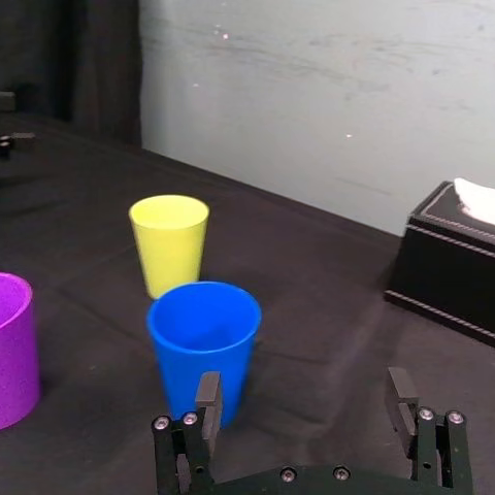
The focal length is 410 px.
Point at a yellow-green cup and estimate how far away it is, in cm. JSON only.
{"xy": [169, 242], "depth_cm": 32.7}
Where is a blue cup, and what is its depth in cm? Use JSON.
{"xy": [204, 341], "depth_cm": 28.3}
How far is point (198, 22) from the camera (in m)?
0.88
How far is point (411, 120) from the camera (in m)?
0.71
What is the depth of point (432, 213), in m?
0.36
